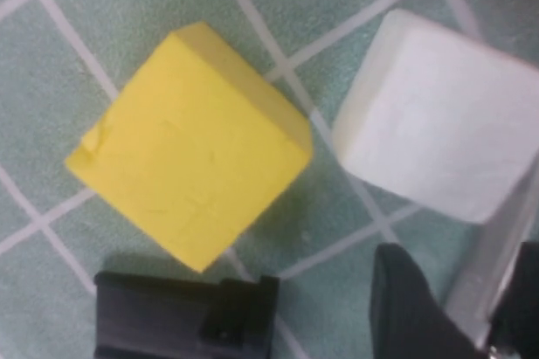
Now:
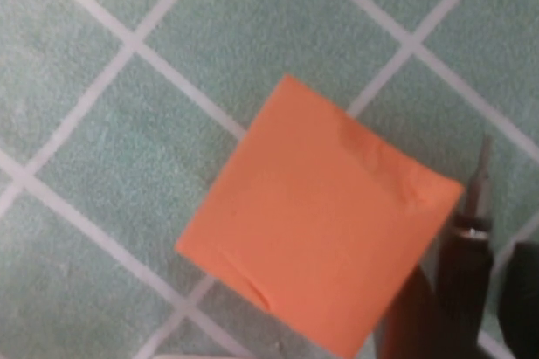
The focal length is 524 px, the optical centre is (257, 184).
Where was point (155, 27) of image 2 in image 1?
out of view
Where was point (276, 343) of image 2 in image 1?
[513, 35]
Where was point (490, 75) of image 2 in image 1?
out of view
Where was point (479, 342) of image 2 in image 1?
on the gripper
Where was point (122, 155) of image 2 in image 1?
out of view
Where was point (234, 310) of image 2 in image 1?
out of view
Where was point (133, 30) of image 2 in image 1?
out of view
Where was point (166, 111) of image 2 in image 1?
out of view
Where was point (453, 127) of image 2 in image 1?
out of view
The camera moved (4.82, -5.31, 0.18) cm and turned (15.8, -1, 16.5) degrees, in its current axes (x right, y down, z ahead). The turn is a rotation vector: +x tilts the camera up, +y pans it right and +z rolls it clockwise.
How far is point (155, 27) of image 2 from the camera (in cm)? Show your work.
Same point in image 1: out of view, so can't triangulate
Estimated depth ~ 11.8 cm
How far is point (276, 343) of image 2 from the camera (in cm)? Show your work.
Same point in image 1: (513, 35)
Lens distortion: small
Without the rotation = (513, 35) rotated by (-15.8, 1, -16.5) degrees = (479, 117)
Parallax in y = 117 - 343 = -226 px
Pixels from centre = 117 - 184 = -67 px
Depth = (focal length * move down - pixels from centre * move ahead) / parallax = (524 * (-5.31) - (-67) * 0.18) / (-226) = (-2782.44 - (-12.06)) / (-226) = -2770.38 / (-226) = 12.3 cm
